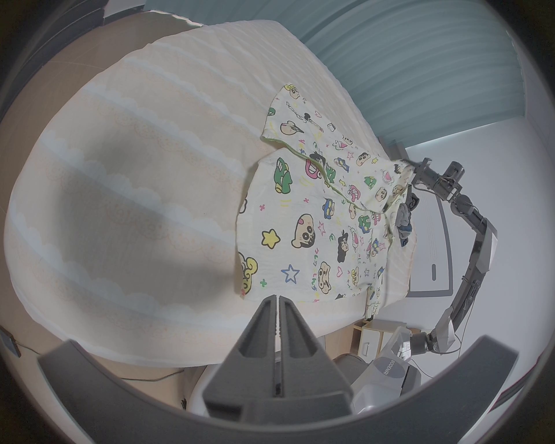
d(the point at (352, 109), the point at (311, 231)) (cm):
103.1
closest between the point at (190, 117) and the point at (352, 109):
point at (190, 117)
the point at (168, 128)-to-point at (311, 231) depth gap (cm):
8.5
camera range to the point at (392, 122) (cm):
124.2
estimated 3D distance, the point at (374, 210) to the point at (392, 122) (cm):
173.3
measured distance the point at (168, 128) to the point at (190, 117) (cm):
3.1
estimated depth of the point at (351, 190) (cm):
35.2
